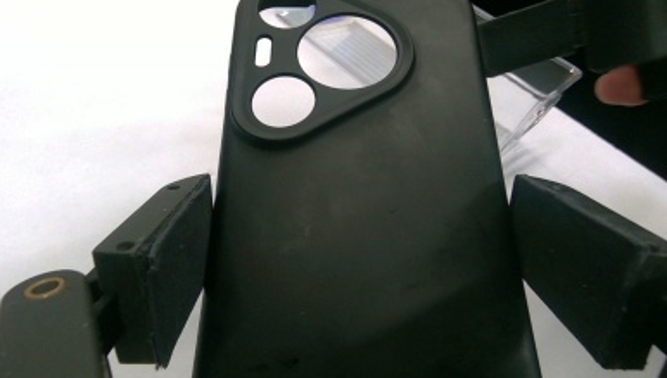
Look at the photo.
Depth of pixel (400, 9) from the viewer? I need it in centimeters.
10.9 cm.
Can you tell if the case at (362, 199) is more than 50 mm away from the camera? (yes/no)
Yes.
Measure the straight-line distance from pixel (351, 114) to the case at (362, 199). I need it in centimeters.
2.2 cm.
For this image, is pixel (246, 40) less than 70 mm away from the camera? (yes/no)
No.
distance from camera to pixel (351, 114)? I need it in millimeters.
96 mm.
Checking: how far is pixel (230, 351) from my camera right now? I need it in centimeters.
8.0 cm.
